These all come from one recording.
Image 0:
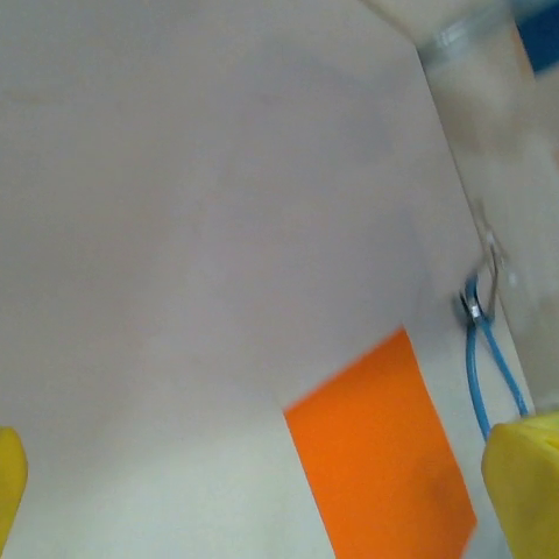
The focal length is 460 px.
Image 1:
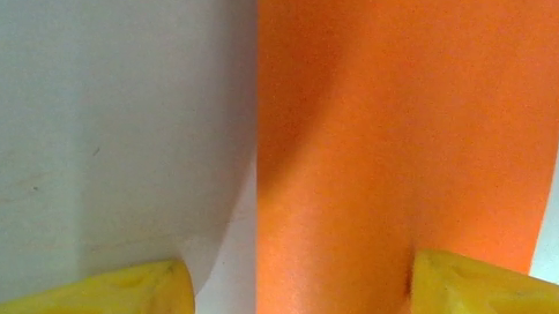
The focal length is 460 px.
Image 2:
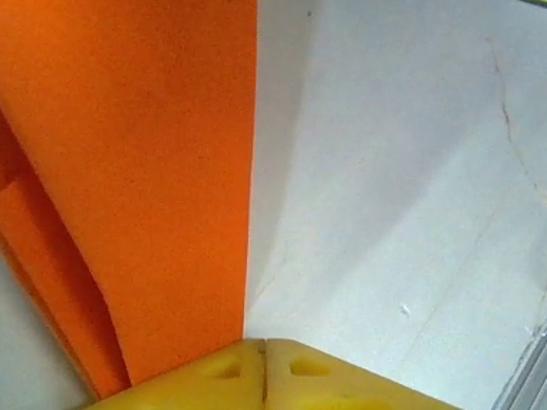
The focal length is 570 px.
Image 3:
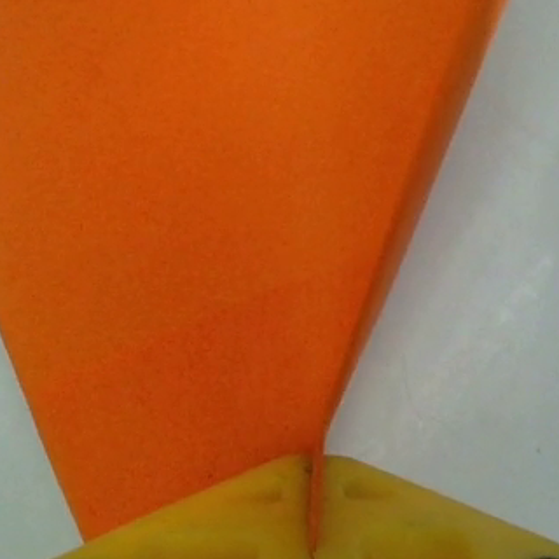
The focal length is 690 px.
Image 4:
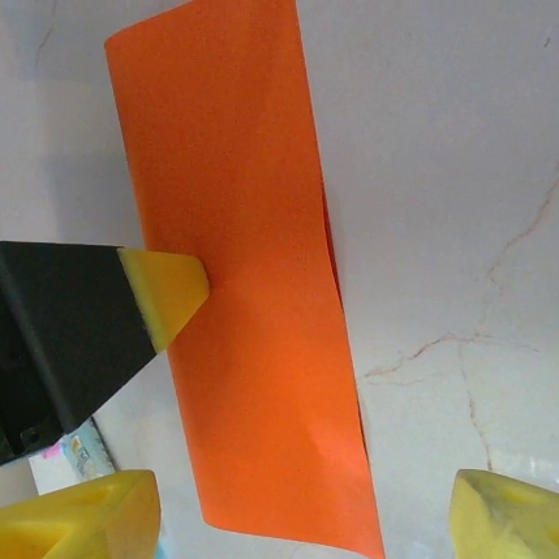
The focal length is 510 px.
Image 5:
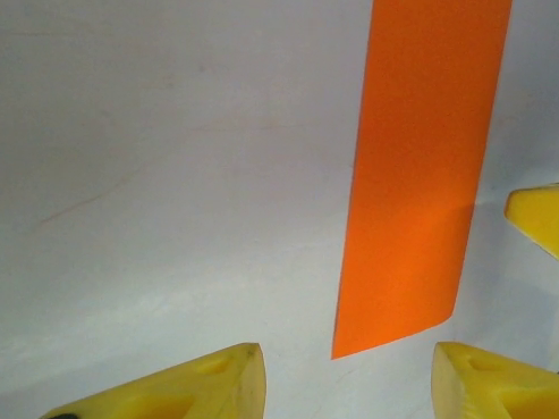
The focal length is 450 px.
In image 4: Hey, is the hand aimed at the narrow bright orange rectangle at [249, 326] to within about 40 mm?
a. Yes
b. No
a
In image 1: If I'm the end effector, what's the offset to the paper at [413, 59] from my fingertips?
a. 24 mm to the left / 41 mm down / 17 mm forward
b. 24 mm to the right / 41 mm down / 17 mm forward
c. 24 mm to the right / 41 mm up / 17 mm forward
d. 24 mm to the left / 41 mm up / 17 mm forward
c
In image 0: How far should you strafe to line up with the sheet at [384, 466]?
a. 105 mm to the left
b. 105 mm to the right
b
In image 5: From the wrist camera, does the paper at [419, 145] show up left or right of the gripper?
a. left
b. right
b
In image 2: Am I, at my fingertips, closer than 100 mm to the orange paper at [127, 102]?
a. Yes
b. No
a
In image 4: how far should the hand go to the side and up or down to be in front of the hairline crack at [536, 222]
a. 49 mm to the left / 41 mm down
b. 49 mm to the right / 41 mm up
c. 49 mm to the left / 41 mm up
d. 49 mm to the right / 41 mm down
b
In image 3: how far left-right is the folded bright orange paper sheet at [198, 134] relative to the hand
16 mm to the left
